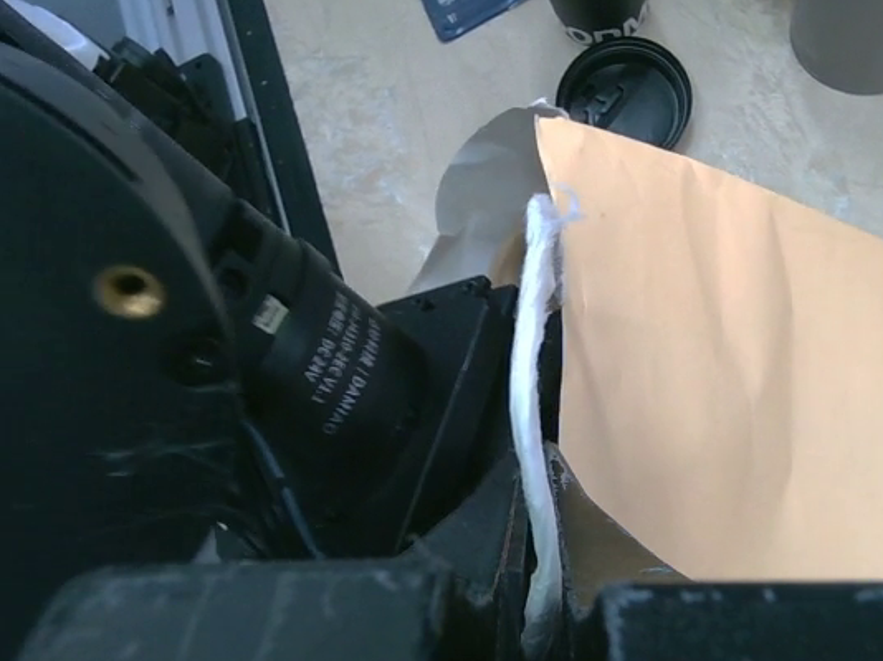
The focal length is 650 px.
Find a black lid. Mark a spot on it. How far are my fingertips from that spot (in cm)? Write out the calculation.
Where the fingertips would meet: at (534, 455), depth ≈ 14.9 cm
Black lid: at (624, 86), depth ≈ 45.5 cm
Ahead = object depth - fingertip depth = 45.5 - 14.9 = 30.6 cm
Right of the fingertips ≈ 6.0 cm
Down from the fingertips ≈ -22.2 cm
Straight-line distance = √(ahead² + right² + down²) = √(30.6² + 6.0² + (-22.2)²) = 38.3 cm
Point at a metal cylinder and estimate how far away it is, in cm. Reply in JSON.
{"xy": [870, 28], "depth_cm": 37.4}
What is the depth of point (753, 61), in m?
0.450
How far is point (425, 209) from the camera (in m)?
0.490
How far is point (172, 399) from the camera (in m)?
0.118
